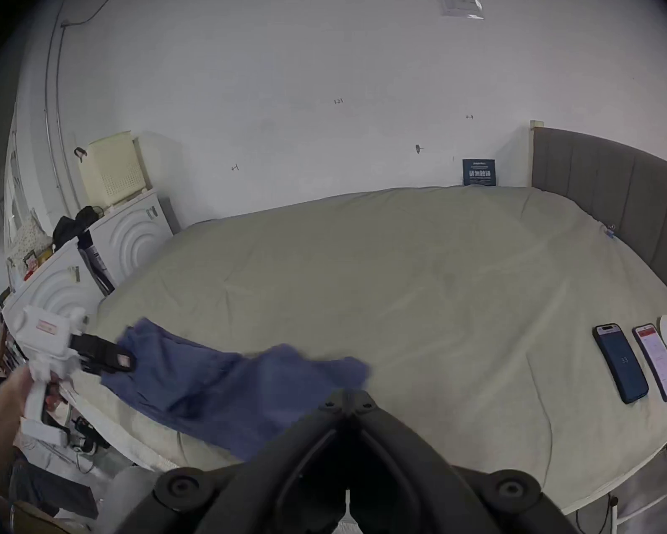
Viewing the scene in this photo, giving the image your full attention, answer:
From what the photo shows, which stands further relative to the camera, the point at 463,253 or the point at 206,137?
the point at 206,137

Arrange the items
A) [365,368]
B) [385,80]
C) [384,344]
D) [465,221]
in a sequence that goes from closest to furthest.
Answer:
[365,368] → [384,344] → [465,221] → [385,80]

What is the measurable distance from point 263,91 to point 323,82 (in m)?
0.31

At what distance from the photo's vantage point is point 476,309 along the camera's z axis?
13.41 inches

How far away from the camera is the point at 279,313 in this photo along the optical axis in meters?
0.44

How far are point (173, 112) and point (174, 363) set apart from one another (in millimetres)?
1564

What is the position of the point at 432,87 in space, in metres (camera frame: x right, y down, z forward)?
(0.429, -0.841, 0.840)

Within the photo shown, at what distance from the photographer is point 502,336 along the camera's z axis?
0.28 meters

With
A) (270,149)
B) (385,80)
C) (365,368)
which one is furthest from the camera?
(270,149)

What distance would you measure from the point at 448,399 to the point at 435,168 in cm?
109.7

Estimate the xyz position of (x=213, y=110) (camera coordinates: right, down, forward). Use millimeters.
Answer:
(-683, -888, 1061)

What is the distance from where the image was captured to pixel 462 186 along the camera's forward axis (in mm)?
966

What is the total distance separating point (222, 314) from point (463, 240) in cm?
58.1

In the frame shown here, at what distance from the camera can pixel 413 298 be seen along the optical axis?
0.40m

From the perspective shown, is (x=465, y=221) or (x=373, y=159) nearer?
(x=465, y=221)

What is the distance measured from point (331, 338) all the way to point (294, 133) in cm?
108.6

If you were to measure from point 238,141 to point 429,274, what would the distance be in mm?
1226

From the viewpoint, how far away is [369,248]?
0.58 meters

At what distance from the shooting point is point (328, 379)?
27.3 centimetres

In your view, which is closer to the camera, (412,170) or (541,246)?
(541,246)

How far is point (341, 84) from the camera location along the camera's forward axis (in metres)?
0.92

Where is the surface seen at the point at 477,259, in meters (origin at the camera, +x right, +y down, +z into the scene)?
(0.305, -0.020, 0.448)

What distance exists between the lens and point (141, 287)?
0.74 meters
